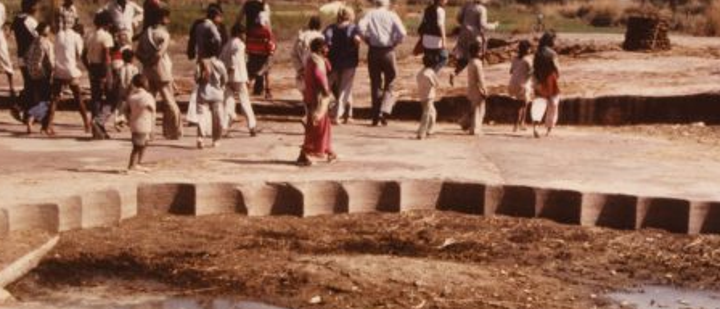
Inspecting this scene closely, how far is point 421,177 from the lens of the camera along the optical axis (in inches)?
385

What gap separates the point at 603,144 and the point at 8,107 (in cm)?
775

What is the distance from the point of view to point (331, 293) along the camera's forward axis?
23.2 ft

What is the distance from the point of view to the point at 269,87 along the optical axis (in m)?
16.0

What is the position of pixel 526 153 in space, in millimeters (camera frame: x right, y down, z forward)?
(1672, -7, 11606)

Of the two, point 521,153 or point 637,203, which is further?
point 521,153

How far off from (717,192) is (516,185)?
5.41ft

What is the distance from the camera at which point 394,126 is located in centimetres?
1416

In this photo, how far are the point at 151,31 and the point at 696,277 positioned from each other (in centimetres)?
621

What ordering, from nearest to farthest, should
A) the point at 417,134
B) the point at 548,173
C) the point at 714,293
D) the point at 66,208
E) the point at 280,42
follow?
1. the point at 714,293
2. the point at 66,208
3. the point at 548,173
4. the point at 417,134
5. the point at 280,42

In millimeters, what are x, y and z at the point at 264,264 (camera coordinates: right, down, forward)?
(-630, 729, 7788)

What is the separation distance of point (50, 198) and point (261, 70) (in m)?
7.07

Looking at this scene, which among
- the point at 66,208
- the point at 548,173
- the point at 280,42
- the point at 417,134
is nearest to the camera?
the point at 66,208

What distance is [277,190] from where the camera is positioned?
961cm

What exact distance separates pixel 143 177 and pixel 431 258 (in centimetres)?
277

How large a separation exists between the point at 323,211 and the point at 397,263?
201cm

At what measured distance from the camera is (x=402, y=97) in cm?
1572

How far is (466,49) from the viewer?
46.0 feet

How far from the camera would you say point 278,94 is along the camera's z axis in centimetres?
1652

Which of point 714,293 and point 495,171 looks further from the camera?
point 495,171

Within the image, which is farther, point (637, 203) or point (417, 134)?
point (417, 134)

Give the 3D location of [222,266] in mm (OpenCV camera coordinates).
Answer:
(-900, 734, 7753)

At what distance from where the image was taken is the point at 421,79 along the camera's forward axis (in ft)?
41.2
